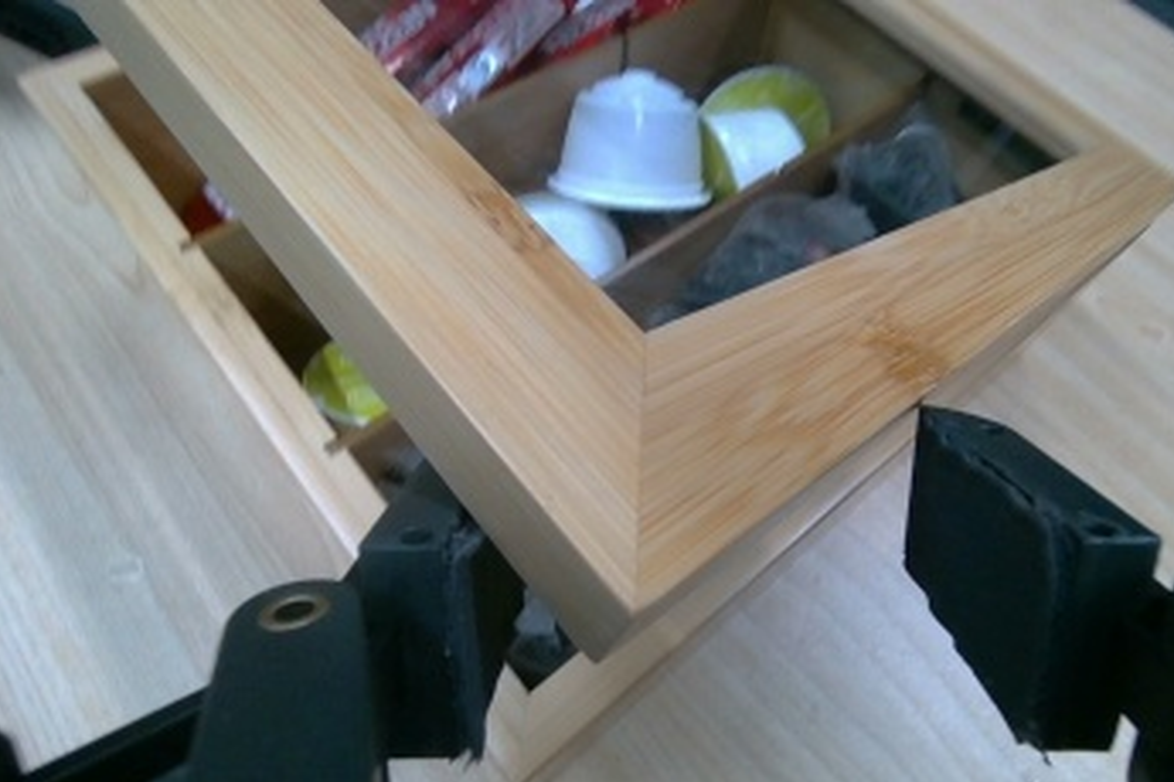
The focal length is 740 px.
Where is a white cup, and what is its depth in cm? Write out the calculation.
Pixel: (627, 168)
Opposite edges: (629, 73), (629, 209)
Size in the image = 209 - 73 = 136 px
Actual size ≈ 4.2 cm
Depth = focal length × actual size / size in the image = 740 × 4.2 / 136 = 22.9 cm
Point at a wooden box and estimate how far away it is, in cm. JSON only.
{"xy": [644, 453], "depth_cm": 8.1}
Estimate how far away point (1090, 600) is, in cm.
6.9
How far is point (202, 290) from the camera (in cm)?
17.4
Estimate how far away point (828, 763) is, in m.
0.210
